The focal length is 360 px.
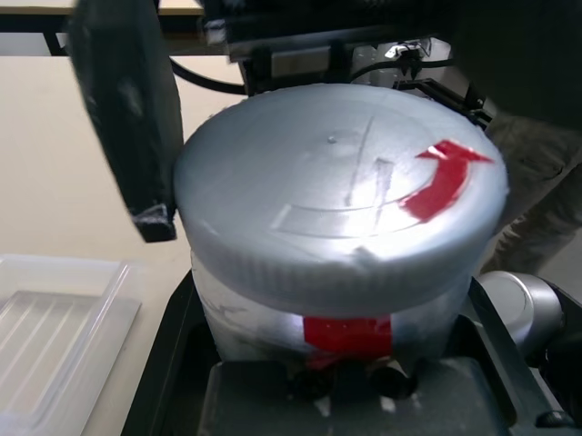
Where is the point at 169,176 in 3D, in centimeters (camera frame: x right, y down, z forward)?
(-2.5, -0.8, 7.2)

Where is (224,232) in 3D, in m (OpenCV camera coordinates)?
(-0.011, 0.002, 0.056)

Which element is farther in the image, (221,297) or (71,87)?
(71,87)

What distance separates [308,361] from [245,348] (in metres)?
0.01

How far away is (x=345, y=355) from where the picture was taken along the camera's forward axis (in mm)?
64

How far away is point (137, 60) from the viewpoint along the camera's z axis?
0.06 meters

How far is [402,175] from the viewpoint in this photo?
0.201 feet

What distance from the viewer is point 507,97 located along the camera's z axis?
3.78 inches

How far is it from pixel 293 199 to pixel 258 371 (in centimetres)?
3.0

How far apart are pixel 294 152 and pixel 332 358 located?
38mm

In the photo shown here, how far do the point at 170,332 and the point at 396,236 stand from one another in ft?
0.18

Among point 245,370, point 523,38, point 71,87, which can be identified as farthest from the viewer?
point 71,87

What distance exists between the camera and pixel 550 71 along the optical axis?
0.08 metres

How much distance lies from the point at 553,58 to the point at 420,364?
76 millimetres

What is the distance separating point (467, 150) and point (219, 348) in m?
0.07

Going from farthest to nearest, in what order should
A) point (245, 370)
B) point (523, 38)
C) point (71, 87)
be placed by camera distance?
1. point (71, 87)
2. point (523, 38)
3. point (245, 370)

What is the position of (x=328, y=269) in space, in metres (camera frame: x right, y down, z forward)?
(0.005, 0.007, 0.051)

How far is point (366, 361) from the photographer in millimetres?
64

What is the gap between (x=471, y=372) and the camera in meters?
0.06

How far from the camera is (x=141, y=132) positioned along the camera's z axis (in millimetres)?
65

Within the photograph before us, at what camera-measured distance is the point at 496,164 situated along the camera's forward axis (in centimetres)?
6.3

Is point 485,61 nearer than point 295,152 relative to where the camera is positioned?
No
